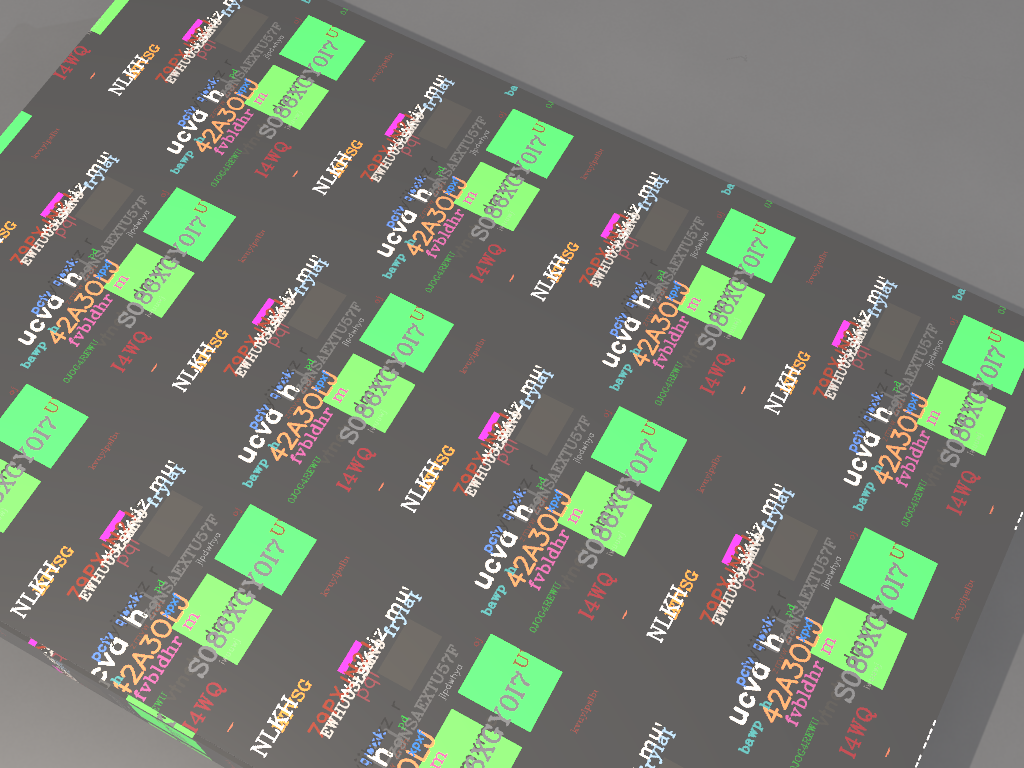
range to the point at x=874, y=52 ... 39.1 cm.
camera-to-point at x=984, y=357 distance ... 32.6 cm.
distance from camera to the point at x=760, y=389 ... 32.2 cm.
the point at x=468, y=69 distance from viewpoint ... 35.8 cm.
distance from camera to the point at x=856, y=486 ... 31.2 cm.
the point at x=515, y=78 observed depth ... 38.6 cm.
the point at x=500, y=701 distance to camera ... 29.1 cm.
